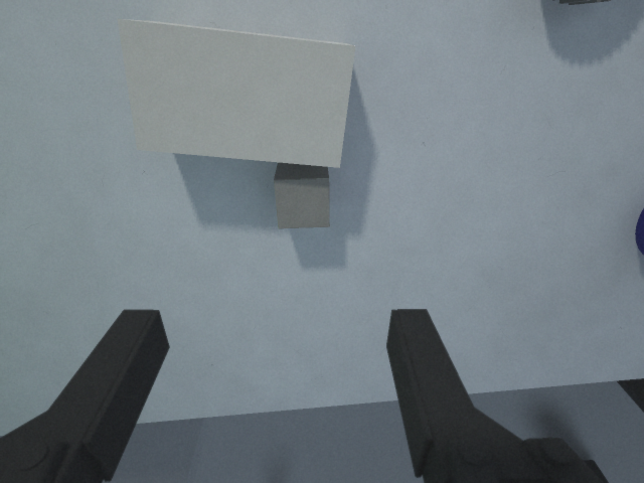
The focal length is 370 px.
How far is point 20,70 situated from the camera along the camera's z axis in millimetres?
207

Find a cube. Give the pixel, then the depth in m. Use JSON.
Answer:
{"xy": [302, 195], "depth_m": 0.215}

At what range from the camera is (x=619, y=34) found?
20.7cm

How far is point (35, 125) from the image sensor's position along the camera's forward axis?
0.726 feet

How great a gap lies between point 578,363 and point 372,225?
0.253 meters

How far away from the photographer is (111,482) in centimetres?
107.6

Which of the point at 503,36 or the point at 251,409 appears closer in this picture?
the point at 503,36

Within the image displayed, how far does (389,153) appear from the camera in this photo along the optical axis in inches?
9.33

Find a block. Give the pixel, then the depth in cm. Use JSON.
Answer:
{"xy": [236, 93], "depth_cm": 17.7}

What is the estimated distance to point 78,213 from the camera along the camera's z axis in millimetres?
251

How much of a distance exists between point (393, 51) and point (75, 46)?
0.580 feet

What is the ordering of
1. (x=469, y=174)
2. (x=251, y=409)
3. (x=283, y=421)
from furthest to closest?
(x=283, y=421) → (x=251, y=409) → (x=469, y=174)

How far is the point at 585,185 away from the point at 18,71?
0.361m

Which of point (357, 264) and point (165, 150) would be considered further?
point (357, 264)

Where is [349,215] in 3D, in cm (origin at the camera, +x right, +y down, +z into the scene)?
(2.0, -1.8, 25.9)

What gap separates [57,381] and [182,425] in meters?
1.031

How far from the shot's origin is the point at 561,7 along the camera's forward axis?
0.655ft

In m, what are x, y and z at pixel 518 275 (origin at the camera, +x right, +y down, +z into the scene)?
(0.156, 0.027, 0.290)

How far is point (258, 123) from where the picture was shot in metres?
0.184
